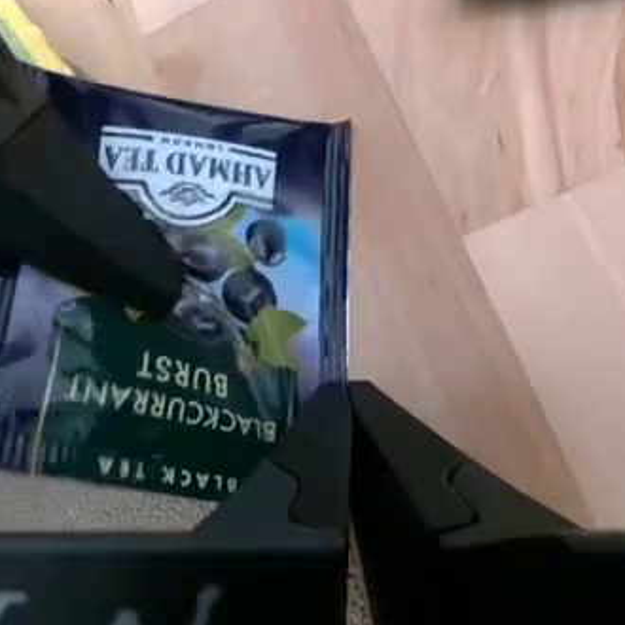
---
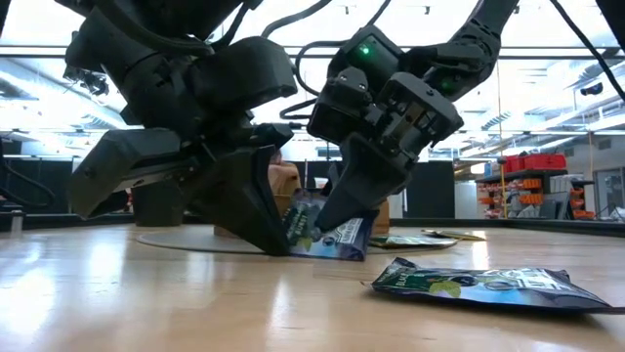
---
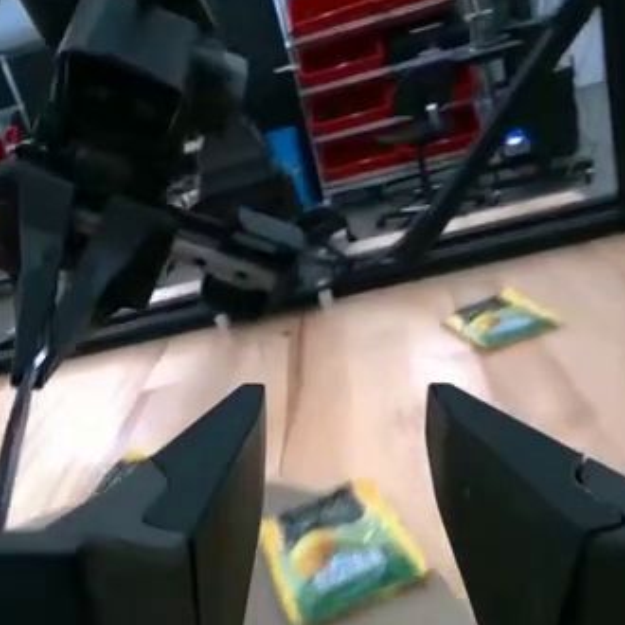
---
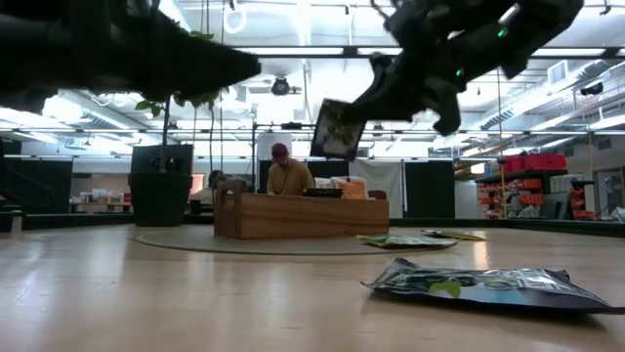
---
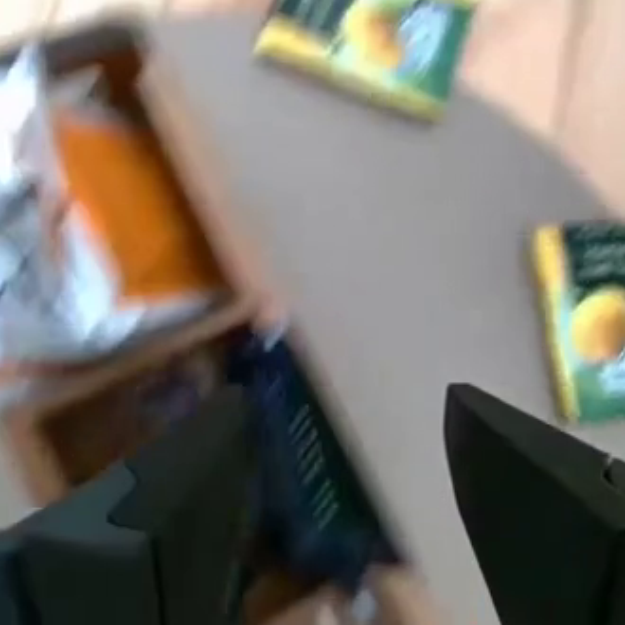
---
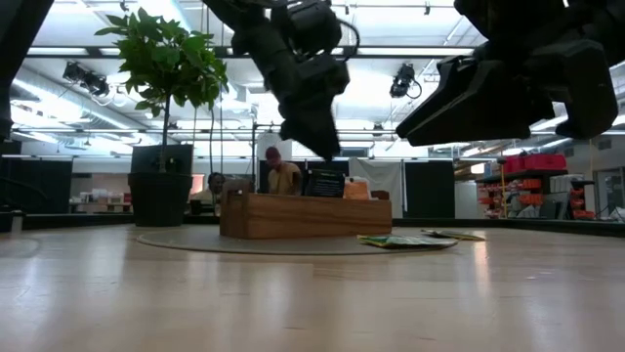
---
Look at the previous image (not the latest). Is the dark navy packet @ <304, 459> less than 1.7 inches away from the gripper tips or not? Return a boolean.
True

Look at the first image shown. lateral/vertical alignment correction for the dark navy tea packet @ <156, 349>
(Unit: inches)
1.3 inches to the left and 0.6 inches up

